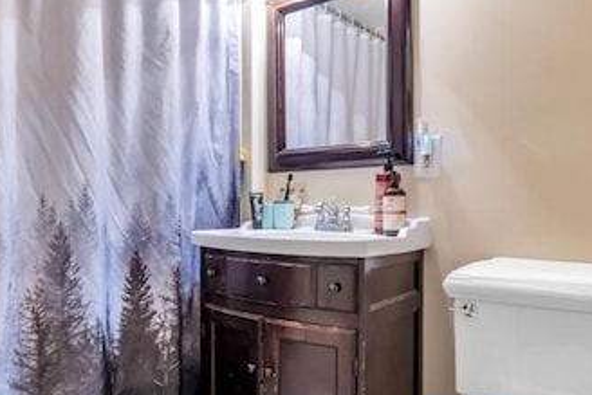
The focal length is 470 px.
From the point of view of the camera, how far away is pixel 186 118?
5.54ft

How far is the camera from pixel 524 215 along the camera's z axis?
142 cm

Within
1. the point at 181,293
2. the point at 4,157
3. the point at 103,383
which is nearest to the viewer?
the point at 4,157

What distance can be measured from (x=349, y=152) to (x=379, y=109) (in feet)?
0.60

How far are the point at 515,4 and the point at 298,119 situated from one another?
31.6 inches

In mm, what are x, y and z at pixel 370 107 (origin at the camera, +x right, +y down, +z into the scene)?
(254, -319, 1686)

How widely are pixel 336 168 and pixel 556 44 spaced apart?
77 cm

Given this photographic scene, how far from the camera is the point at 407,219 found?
156 centimetres

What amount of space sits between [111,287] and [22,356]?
0.31m

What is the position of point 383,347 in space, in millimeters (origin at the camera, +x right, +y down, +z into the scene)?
(234, 415, 1332)

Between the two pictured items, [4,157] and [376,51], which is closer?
[4,157]

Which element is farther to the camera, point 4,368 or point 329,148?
point 329,148

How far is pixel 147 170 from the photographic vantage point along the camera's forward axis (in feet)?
5.02

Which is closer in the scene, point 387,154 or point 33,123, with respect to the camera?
point 33,123

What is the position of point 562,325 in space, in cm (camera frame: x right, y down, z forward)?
(59, 29, 112)

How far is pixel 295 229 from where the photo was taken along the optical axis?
5.77 feet

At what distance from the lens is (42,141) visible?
1.26 metres

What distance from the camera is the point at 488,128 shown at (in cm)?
148

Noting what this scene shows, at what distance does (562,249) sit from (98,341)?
1356 mm

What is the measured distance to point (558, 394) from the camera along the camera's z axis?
1.13 metres

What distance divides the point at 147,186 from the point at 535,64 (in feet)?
4.05

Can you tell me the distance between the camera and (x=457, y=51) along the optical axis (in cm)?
153

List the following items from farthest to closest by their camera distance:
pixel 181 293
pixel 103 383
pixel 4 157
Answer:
pixel 181 293
pixel 103 383
pixel 4 157
